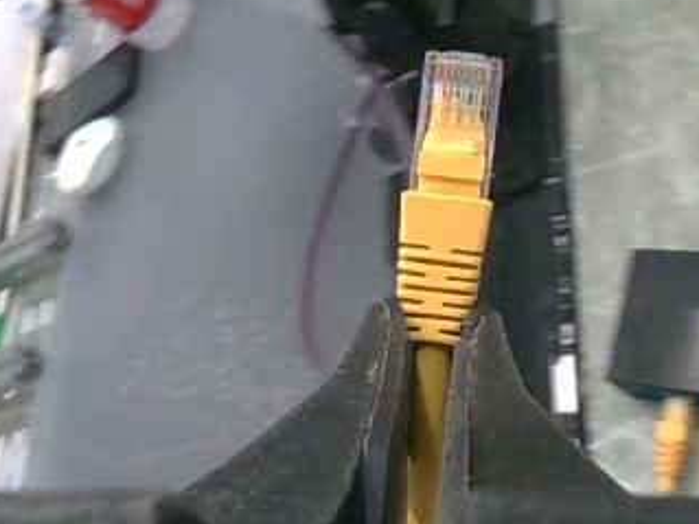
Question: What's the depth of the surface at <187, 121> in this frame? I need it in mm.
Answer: I'd say 831 millimetres.

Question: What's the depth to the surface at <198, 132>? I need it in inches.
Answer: Depth: 31.9 inches.

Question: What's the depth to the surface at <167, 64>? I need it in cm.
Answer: 89.4 centimetres from the camera.

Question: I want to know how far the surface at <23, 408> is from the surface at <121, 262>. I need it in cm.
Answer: Straight line: 14.6 centimetres.

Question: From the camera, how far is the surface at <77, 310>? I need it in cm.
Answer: Depth: 83.4 centimetres.

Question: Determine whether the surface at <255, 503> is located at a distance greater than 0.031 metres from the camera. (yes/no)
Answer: yes

